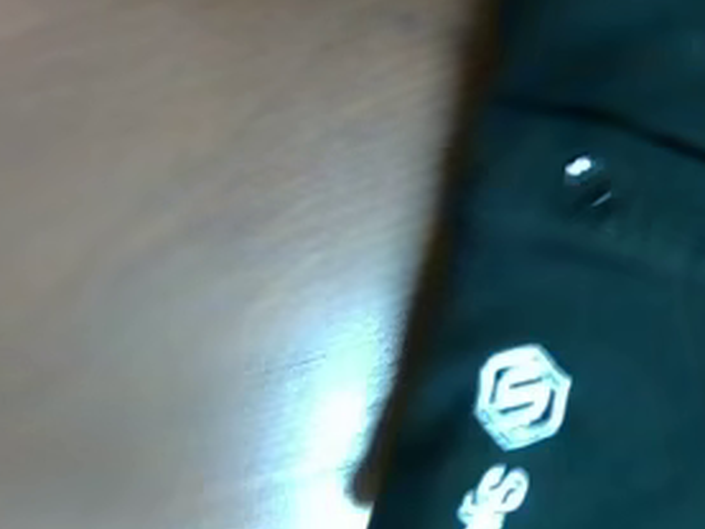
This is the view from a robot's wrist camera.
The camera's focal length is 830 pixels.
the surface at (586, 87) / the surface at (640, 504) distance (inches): 4.2
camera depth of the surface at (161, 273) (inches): 9.2
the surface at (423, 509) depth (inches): 8.0
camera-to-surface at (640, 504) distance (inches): 7.9
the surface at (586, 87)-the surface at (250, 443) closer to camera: surface at (586, 87)
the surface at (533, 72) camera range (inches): 7.8
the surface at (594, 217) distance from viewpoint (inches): 7.7
